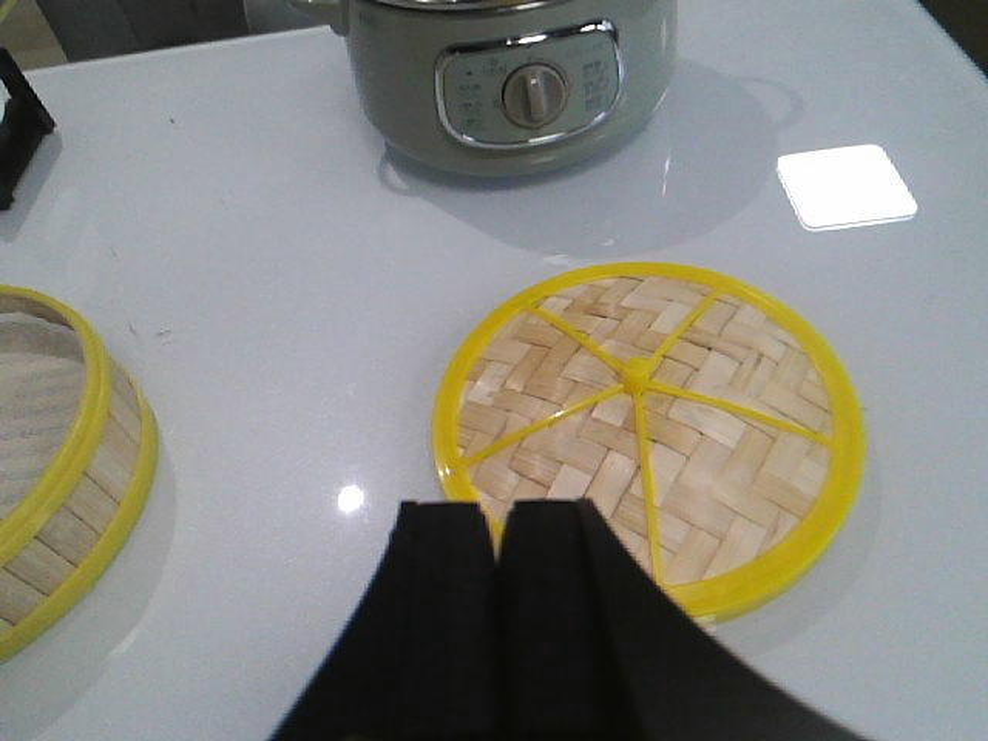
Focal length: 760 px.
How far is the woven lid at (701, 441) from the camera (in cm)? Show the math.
Actual size ≈ 21.5 cm
Edges: (465, 343), (850, 504)
Apparent size = √((850 − 465)² + (504 − 343)²) = 417 px
Depth = focal length × actual size ÷ apparent size = 760 × 21.5 ÷ 417 = 39.2 cm
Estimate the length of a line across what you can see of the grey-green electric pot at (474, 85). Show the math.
Actual size ≈ 22.1 cm
Edges: (358, 87), (667, 87)
Apparent size = 667 − 358 = 309 px
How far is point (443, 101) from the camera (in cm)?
49.1
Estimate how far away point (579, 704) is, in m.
0.078
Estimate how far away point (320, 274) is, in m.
0.526
